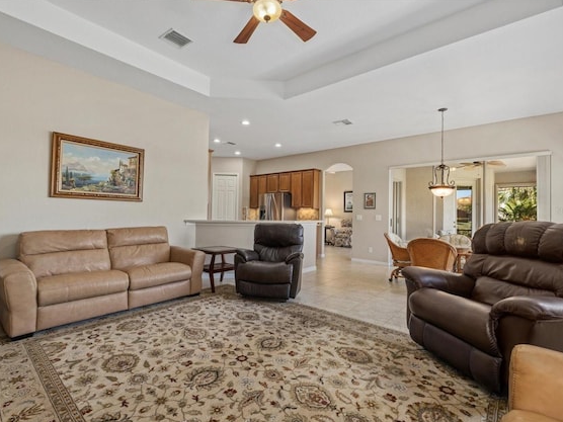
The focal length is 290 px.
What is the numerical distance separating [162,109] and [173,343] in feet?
11.4

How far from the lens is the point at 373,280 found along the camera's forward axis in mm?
5152

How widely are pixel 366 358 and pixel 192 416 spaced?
1.35 meters

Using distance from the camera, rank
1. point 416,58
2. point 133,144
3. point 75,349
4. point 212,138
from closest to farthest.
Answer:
point 75,349, point 416,58, point 133,144, point 212,138

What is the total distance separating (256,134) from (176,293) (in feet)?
12.8

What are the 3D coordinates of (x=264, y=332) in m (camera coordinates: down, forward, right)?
(1.14, 2.74, -0.16)

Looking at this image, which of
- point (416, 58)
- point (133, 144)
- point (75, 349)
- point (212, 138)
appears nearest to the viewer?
point (75, 349)

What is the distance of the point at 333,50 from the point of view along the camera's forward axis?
3523mm

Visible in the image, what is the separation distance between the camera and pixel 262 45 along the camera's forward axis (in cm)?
339

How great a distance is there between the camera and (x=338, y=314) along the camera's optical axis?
10.9 feet

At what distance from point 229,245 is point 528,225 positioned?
3.85 metres

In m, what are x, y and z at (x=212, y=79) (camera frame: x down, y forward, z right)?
(-1.92, 4.24, -1.02)

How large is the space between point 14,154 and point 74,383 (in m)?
2.62

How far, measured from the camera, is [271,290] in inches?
142

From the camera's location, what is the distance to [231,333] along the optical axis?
2.69m

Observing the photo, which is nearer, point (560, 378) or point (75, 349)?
point (560, 378)

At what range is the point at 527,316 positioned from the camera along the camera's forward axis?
1.64 meters

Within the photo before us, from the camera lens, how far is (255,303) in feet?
11.9

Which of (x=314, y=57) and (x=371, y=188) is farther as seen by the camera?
(x=371, y=188)

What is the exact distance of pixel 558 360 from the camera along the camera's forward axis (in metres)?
1.13

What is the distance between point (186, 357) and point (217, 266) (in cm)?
222

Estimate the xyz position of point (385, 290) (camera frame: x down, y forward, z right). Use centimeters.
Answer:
(121, 448, 156)

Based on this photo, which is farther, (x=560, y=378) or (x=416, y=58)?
(x=416, y=58)
